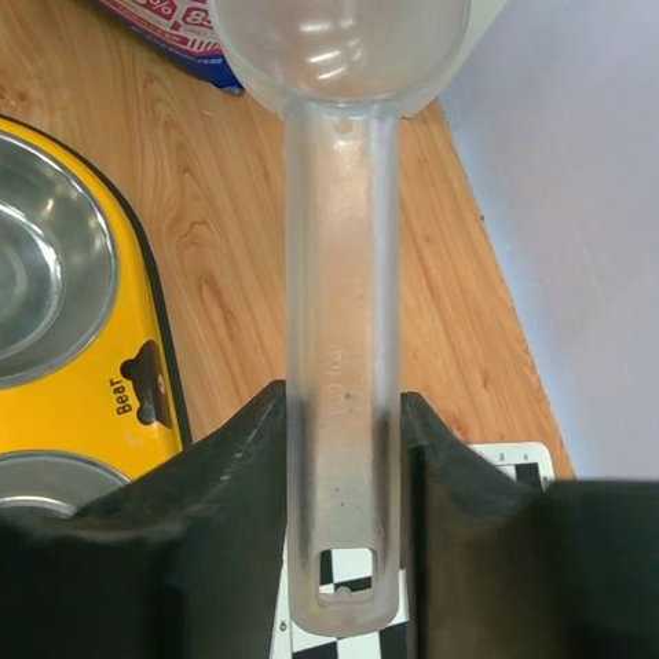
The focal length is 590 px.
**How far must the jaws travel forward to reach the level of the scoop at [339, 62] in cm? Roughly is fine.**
4

